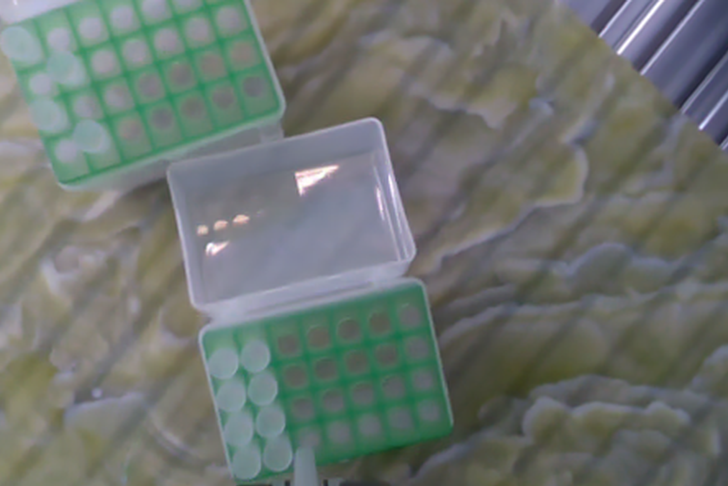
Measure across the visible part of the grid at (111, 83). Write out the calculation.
Actual size: about 12.0 cm
Endpoints: (31, 112), (258, 31)
Size in pixels = sqrt((258 - 31)^2 + (112 - 31)^2) = 241 px
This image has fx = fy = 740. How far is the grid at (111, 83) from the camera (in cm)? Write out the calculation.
Distance = focal length * actual size / size in pixels = 740 * 12.0 / 241 = 36.8 cm
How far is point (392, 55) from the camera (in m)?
0.513
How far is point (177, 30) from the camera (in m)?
0.375
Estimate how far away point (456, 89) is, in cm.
51.7
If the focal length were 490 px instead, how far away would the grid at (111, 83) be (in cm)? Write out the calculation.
Distance = focal length * actual size / size in pixels = 490 * 12.0 / 241 = 24.4 cm
